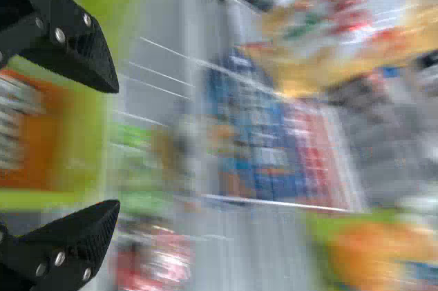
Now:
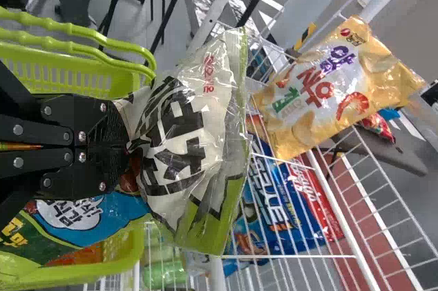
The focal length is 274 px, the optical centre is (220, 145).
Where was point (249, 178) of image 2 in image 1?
[244, 114]
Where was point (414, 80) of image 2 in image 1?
out of view
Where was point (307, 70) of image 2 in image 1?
out of view
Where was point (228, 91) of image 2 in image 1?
out of view
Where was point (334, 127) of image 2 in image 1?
[354, 67]
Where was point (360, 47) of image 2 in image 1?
out of view
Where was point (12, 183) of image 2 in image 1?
on the gripper
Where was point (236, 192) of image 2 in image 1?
moved
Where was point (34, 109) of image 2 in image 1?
on the gripper
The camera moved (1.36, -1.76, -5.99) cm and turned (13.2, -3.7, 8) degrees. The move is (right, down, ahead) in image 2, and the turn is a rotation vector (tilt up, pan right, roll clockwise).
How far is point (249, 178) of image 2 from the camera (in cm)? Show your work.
Match in image 1: (244, 114)
Lens distortion: small
Corrected for the turn = (244, 114) rotated by (-13.2, 3.7, -8) degrees = (262, 173)
Parallax in x = 262 - 249 = 13 px
Pixels from centre = 262 - 220 = 42 px
Depth = (focal length * move right - pixels from centre * move ahead) / parallax = (274 * 1.36 - 42 * (-5.99)) / 13 = (372.64 - (-251.58)) / 13 = 624.22 / 13 = 48.0 cm
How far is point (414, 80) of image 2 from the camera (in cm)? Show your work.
Match in image 1: out of view, so can't triangulate
Depth by eye ~ 38.3 cm
